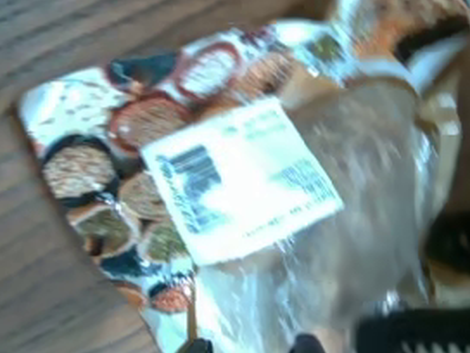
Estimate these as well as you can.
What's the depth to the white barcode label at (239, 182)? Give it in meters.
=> 0.168
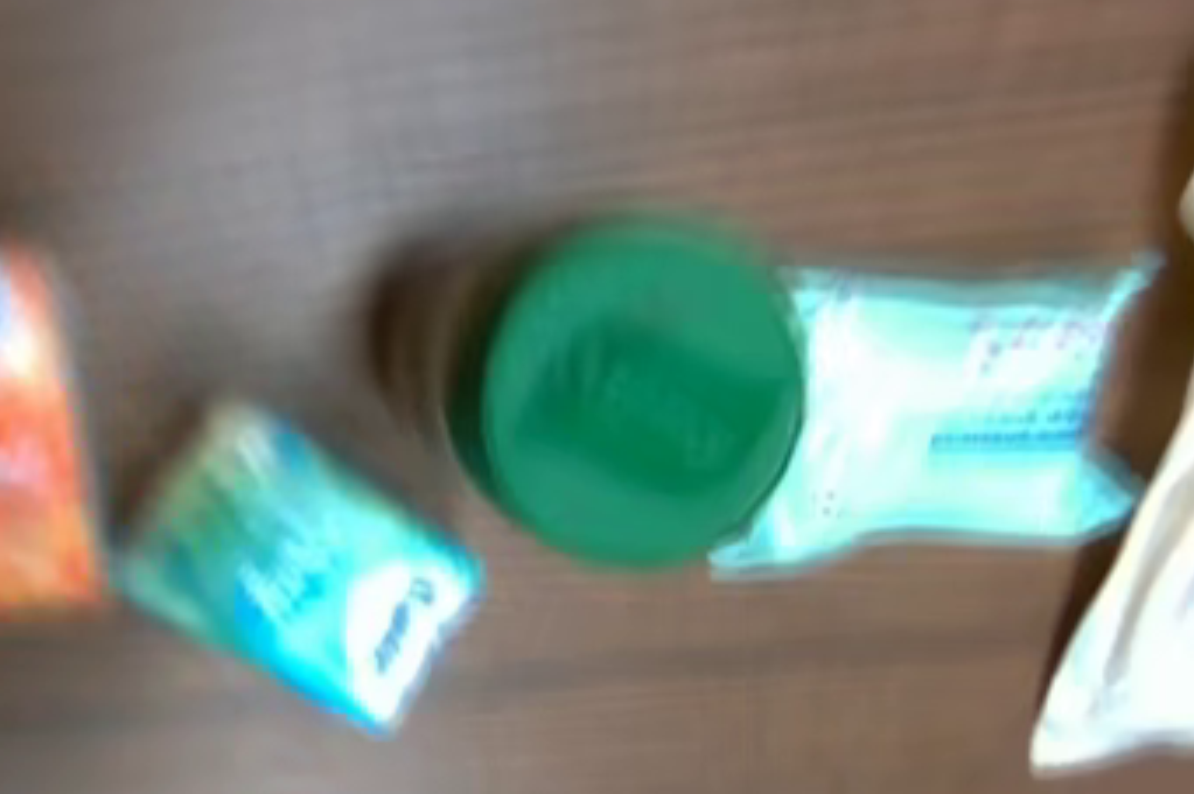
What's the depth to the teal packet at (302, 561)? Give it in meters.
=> 0.256
